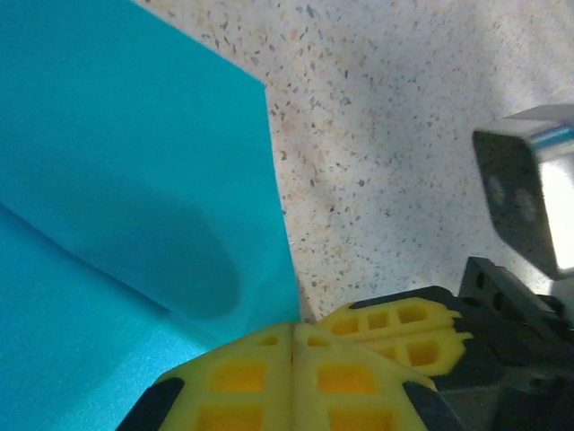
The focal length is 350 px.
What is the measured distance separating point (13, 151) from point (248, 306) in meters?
0.08

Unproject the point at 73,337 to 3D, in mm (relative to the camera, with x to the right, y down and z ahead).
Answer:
(-54, 31, 88)

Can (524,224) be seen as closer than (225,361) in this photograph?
No

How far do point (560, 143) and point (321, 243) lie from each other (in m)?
0.09

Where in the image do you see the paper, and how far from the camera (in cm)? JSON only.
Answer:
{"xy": [135, 180], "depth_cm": 9.4}

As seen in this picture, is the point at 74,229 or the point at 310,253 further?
the point at 310,253

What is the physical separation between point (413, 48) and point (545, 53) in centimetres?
24.3

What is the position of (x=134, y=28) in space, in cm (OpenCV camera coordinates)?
(-4.2, -5.1, 9.4)

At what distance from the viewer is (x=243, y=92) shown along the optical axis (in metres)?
0.12

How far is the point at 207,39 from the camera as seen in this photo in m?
0.11

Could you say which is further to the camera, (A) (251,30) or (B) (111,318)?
(A) (251,30)

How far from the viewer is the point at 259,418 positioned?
0.06m

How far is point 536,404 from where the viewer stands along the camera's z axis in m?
0.09

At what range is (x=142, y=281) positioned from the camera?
0.10m

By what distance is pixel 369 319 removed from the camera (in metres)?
0.13

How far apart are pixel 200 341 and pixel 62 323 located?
0.04 meters

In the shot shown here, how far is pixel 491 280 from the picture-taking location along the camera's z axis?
0.13m

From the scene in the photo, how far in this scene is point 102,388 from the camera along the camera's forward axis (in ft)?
0.30
